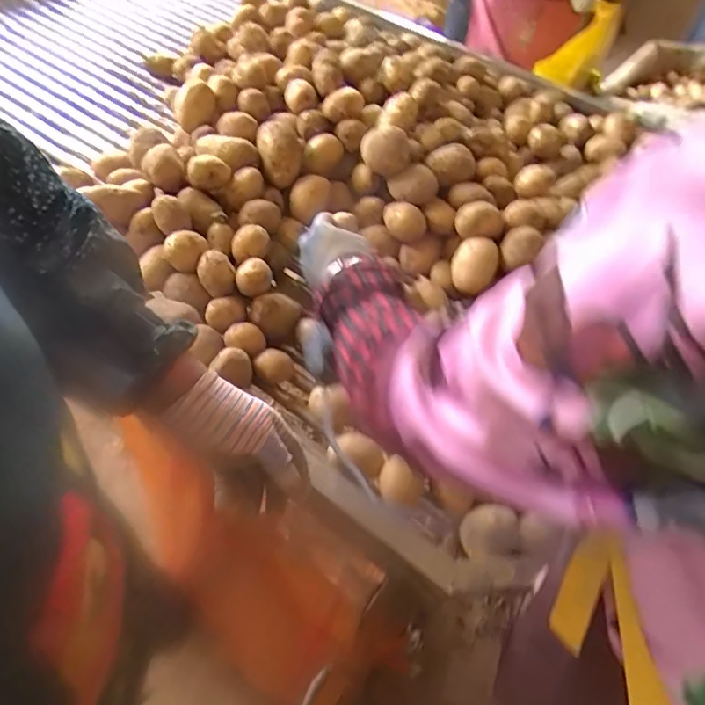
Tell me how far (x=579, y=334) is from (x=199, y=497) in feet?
2.938

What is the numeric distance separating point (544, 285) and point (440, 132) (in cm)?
67.2

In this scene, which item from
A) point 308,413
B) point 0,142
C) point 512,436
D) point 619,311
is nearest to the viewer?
point 619,311

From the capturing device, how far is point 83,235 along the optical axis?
370 mm

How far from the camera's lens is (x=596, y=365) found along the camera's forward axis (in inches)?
7.31

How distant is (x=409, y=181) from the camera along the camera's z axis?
710mm

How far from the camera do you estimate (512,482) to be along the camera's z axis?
25.4 cm

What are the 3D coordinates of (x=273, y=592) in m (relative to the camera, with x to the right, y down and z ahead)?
(-0.138, 0.420, 0.876)

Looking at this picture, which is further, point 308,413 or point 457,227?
point 457,227

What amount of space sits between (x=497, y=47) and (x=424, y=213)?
0.845 metres

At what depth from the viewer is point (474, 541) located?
1.639ft

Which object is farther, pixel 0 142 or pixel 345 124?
pixel 345 124

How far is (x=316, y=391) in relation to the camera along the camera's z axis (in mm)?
595

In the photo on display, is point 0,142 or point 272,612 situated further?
point 272,612

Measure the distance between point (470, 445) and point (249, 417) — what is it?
213 millimetres

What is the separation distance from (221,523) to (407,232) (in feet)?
2.068

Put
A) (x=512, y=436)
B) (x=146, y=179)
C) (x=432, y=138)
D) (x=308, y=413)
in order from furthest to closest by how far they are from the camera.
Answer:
(x=432, y=138) → (x=146, y=179) → (x=308, y=413) → (x=512, y=436)

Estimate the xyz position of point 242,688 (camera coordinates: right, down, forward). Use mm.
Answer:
(-230, 702, 1042)

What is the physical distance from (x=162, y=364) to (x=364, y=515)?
237 millimetres

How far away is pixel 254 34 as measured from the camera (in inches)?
35.32

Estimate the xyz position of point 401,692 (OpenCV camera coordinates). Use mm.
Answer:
(109, 760, 1117)

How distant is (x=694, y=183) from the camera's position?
15.5cm

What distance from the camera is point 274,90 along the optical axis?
0.812 m
